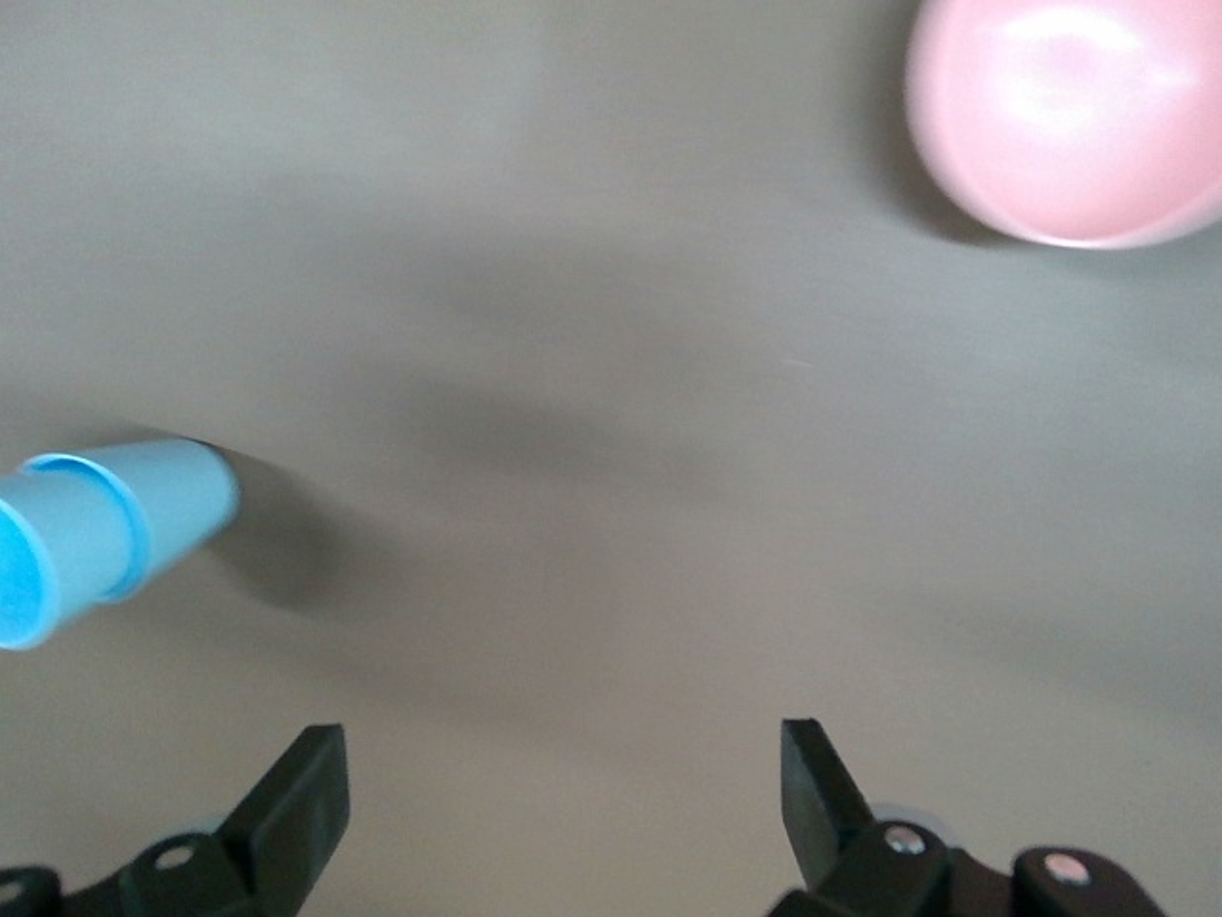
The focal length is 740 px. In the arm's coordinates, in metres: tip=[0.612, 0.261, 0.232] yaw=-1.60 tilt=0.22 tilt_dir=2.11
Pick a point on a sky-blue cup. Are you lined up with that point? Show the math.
Sky-blue cup: pixel (96, 520)
Where the gripper would land: (673, 472)
Offset right in the picture ~ -0.251 m
Offset up in the picture ~ -0.003 m
Picture right, in the arm's axes = (cos(yaw), sin(yaw)) = (cos(-1.60), sin(-1.60)) = (-0.029, -1.000)
Picture up, in the arm's axes = (-sin(yaw), cos(yaw)) = (1.000, -0.029)
Move = offset right * picture right + offset up * picture up = -0.251 * (-0.029, -1.000) + (-0.003) * (1.000, -0.029) = (0.004, 0.251) m
Target = tip + move = (0.612, 0.261) + (0.004, 0.251) = (0.616, 0.512) m
Distance to move = sqrt(0.004**2 + 0.251**2) = 0.251 m
Lined up (within 0.02 m)? 0.251 >= 0.02, so no
